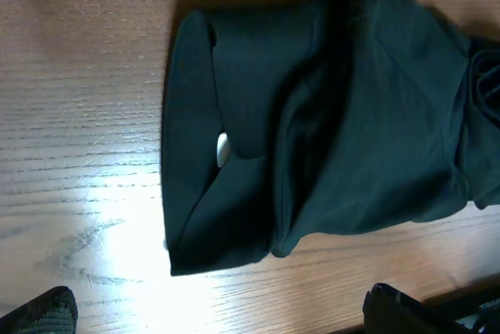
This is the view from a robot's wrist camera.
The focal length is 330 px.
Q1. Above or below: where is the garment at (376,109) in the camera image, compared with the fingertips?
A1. The garment at (376,109) appears above the fingertips in the camera image.

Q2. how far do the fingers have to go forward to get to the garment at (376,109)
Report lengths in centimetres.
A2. That'd be 16.7 centimetres.

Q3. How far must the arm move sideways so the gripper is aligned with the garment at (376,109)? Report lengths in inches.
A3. 4.4 inches right, approximately.

